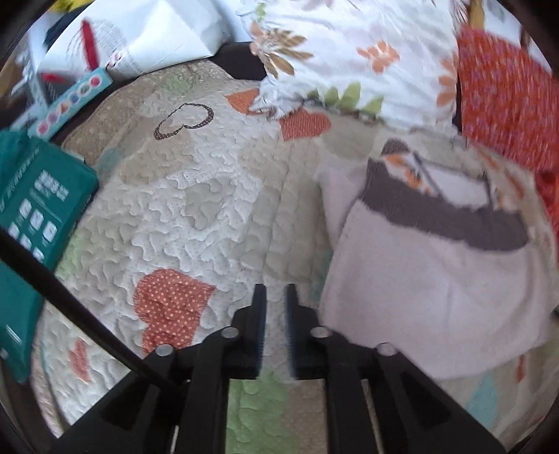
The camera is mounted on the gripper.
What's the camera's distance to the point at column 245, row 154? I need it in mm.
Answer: I'd say 262 mm.
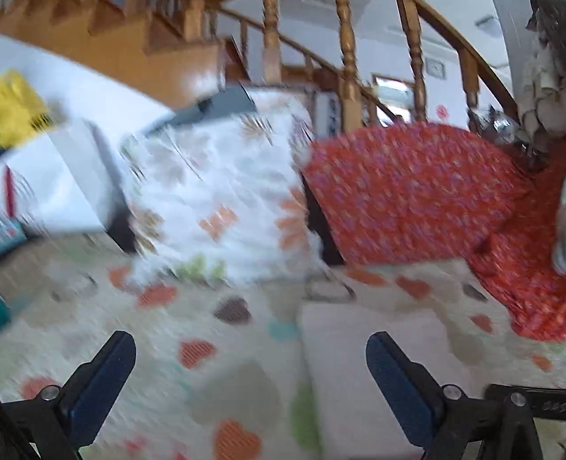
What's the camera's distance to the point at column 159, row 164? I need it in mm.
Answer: I'd say 590 mm.
